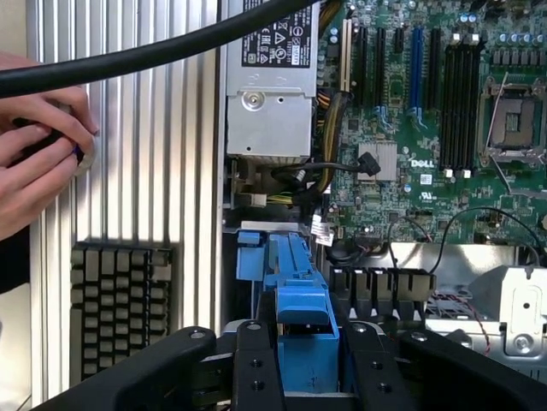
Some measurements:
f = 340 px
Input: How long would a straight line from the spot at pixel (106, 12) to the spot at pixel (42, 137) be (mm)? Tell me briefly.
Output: Roughly 181 millimetres.
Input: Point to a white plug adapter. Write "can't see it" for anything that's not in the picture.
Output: can't see it
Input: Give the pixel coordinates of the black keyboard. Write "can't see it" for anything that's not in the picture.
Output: (120, 308)
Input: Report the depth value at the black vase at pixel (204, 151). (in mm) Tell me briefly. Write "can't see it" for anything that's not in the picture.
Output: can't see it
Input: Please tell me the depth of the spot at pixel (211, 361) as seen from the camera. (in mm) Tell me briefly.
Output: It's 98 millimetres away.
